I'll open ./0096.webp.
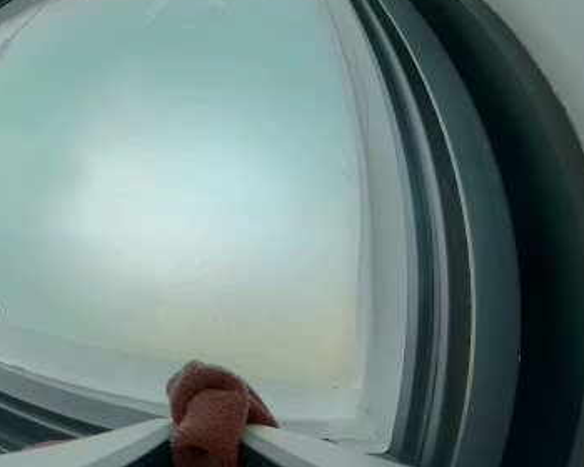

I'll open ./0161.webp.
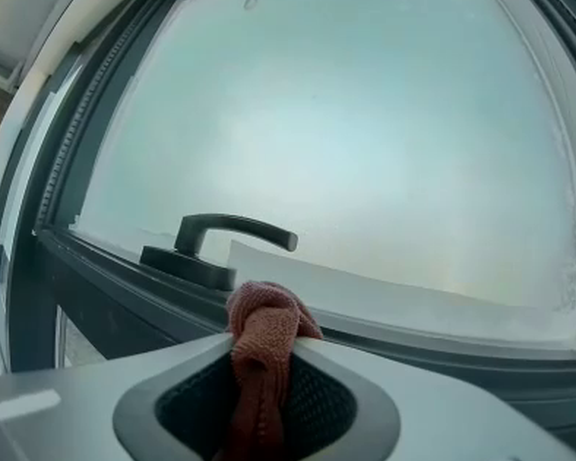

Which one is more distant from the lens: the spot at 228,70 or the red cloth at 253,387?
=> Between the red cloth at 253,387 and the spot at 228,70, the one that lies farther from the camera is the spot at 228,70.
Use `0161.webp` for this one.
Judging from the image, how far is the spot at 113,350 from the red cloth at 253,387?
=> Taking depth into account, the spot at 113,350 and the red cloth at 253,387 are 7.3 inches apart.
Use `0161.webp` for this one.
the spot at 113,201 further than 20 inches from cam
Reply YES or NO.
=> NO
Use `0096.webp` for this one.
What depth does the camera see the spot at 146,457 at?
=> The estimated depth of the spot at 146,457 from the camera is 1.8 inches.
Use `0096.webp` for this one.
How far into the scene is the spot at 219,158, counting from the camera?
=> The spot at 219,158 appears at a camera distance of 8.0 inches.
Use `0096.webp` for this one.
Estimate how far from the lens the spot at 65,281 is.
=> Measured from the camera, the spot at 65,281 is 5.6 inches away.
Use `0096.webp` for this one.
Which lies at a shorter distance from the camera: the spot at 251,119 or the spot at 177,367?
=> Between the spot at 251,119 and the spot at 177,367, the one more in the foreground is the spot at 177,367.
